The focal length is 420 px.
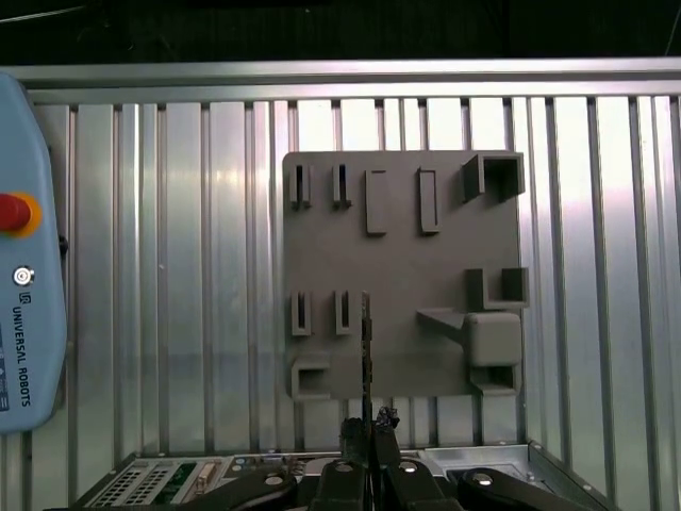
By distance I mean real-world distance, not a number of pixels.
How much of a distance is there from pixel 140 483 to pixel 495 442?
29.2cm

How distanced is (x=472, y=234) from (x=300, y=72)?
0.213m

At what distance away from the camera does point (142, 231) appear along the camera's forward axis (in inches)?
14.68

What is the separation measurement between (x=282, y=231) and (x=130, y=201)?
138 millimetres

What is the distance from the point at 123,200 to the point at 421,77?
29.1 centimetres

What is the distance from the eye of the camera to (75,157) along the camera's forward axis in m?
0.373

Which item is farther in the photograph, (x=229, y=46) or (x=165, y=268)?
(x=229, y=46)

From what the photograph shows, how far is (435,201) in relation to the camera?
0.364 m

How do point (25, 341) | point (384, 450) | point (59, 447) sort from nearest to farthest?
point (384, 450)
point (25, 341)
point (59, 447)

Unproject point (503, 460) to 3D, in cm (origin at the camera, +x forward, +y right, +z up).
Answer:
(36.0, 14.1, -17.3)

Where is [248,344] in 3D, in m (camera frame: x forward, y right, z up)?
(0.371, -0.081, -0.074)

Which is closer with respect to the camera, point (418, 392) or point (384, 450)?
point (384, 450)

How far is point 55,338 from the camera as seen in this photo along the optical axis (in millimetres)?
334

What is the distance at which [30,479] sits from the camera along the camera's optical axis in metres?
0.361

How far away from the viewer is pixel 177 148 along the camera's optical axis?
1.236ft

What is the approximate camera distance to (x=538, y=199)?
382 mm

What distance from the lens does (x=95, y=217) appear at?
371 mm

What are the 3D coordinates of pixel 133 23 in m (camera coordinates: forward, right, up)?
(1.165, -0.579, 0.661)

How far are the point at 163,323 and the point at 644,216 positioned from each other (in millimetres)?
446

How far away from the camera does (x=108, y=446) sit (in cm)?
36.4

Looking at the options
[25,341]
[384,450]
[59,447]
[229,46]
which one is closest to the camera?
[384,450]

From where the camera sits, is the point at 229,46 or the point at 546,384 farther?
the point at 229,46
